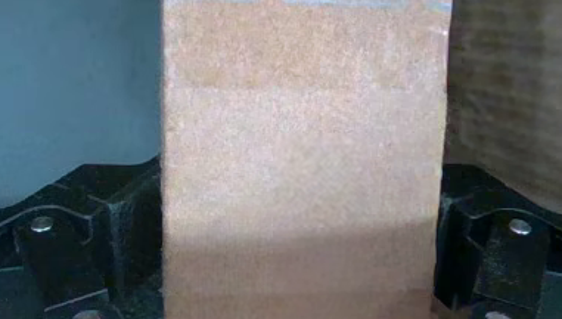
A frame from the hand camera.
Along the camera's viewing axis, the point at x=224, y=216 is 121 mm out.
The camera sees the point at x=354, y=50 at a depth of 118 mm.
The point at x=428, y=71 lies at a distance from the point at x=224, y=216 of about 47 mm.
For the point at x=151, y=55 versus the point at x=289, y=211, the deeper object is the point at x=151, y=55.
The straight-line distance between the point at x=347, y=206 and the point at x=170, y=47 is 44 mm.
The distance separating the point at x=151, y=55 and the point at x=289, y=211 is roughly 216 mm.
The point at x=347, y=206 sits 124 mm from the camera.
